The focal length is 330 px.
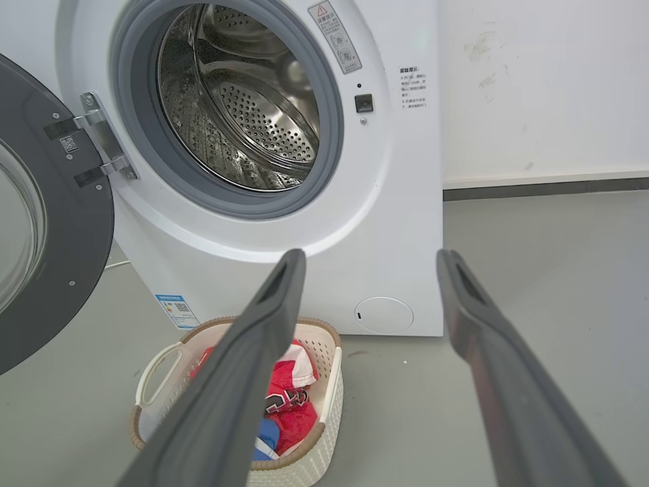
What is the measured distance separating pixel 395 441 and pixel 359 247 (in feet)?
1.064

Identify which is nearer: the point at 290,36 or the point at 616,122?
the point at 290,36

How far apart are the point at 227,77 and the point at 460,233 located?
735mm

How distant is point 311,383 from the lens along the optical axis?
24.51 inches

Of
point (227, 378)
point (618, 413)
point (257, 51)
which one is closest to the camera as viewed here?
point (227, 378)

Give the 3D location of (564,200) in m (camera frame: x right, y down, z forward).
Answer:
(0.752, -0.136, 0.959)

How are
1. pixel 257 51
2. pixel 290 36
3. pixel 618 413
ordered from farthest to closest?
pixel 257 51 > pixel 618 413 > pixel 290 36

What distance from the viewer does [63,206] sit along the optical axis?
1.694ft

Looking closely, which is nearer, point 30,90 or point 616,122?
point 30,90

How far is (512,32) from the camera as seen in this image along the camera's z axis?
787 millimetres

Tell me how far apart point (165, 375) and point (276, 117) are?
0.611 meters

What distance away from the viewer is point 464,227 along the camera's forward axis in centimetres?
96.5

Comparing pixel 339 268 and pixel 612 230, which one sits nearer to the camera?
pixel 339 268

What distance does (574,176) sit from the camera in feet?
3.028

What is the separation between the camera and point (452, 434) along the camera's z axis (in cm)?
52.2

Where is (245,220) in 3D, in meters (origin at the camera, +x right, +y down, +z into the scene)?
(-0.135, -0.040, 0.596)

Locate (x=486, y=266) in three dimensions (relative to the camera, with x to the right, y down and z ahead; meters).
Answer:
(0.413, 0.060, 0.811)

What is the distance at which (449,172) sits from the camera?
3.396 ft

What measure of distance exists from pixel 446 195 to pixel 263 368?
110.4 centimetres

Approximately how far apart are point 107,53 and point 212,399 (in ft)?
1.895

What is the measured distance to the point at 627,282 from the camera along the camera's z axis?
26.25 inches

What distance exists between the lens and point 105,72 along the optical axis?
1.633ft

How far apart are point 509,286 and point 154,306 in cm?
93.4
